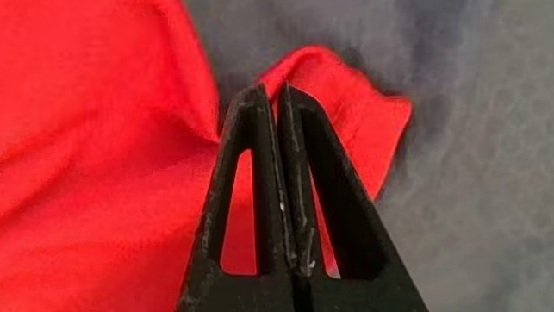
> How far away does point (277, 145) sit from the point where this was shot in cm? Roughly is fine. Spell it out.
Eleven centimetres.
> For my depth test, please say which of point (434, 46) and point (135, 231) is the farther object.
Point (434, 46).
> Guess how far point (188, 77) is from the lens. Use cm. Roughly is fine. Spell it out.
Fourteen centimetres.
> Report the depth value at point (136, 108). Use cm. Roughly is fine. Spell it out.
Fourteen centimetres.
